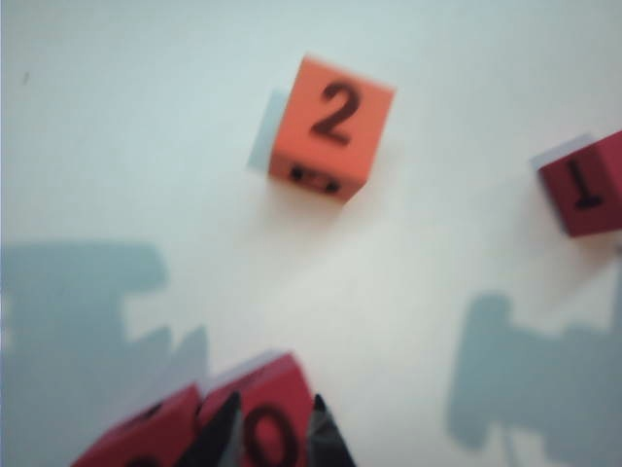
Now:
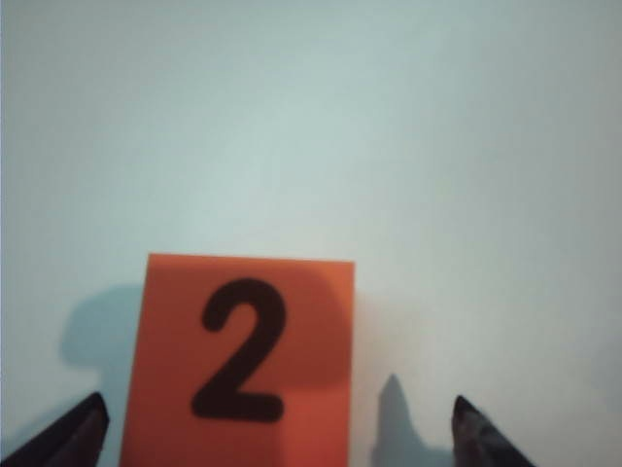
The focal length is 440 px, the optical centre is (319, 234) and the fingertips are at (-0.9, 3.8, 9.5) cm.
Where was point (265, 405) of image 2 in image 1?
[342, 139]
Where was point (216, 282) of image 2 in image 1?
[331, 79]
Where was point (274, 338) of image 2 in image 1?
[352, 112]
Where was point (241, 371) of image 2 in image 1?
[334, 122]
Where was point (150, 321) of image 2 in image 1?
[298, 88]
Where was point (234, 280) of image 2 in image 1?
[340, 80]
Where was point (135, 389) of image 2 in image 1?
[285, 117]
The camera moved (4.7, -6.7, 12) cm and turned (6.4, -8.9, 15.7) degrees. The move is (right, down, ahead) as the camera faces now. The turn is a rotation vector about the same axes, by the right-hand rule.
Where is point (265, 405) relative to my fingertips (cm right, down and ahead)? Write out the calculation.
Same point in image 1: (342, 139)
Lens distortion: small
Corrected for the turn = (342, 139) rotated by (-6.4, 8.9, -15.7) degrees = (390, 176)
Disparity in y = 176 - 405 = -229 px
Pixels from centre = 176 - 234 = -58 px
Depth = (focal length * move down - pixels from centre * move ahead) / disparity = (440 * (-6.7) - (-58) * 12) / (-229) = (-2948 - (-696)) / (-229) = -2252 / (-229) = 9.8 cm
Right of the camera = (x - centre x) * depth / focal length = (265 - 319) * 9.8 / 440 = -1.2 cm
Down from the camera = (y - centre y) * depth / focal length = (405 - 234) * 9.8 / 440 = 3.8 cm
Offset = (right, down, depth) - fingertips = (-1.2, 3.8, 9.8) - (-0.9, 3.8, 9.5) = (-0.3, 0.0, 0.3) cm
Would closing now pinch that exact spot? yes
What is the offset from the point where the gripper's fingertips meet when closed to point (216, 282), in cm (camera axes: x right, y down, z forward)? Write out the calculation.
Same point in image 1: (331, 79)
Lens distortion: small
Corrected for the turn = (331, 79) rotated by (-6.4, 8.9, -15.7) degrees = (363, 124)
Disparity in y = 124 - 282 = -158 px
Pixels from centre = 124 - 234 = -110 px
Depth = (focal length * move down - pixels from centre * move ahead) / disparity = (440 * (-6.7) - (-110) * 12) / (-158) = (-2948 - (-1320)) / (-158) = -1628 / (-158) = 10.3 cm
Right of the camera = (x - centre x) * depth / focal length = (216 - 319) * 10.3 / 440 = -2.4 cm
Down from the camera = (y - centre y) * depth / focal length = (282 - 234) * 10.3 / 440 = 1.1 cm
Offset = (right, down, depth) - fingertips = (-2.4, 1.1, 10.3) - (-0.9, 3.8, 9.5) = (-1.5, -2.7, 0.8) cm
Would closing now pinch that exact spot? no
